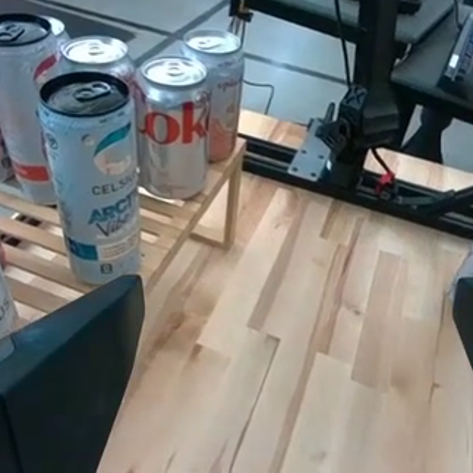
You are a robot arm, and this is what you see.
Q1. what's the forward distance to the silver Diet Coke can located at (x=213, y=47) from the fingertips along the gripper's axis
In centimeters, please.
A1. 37.0

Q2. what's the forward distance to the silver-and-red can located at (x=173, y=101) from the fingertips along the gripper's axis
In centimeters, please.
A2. 29.6

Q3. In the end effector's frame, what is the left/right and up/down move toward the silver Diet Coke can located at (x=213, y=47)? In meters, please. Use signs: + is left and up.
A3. 0.053, 0.050

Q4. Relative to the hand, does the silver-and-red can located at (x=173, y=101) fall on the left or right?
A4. left

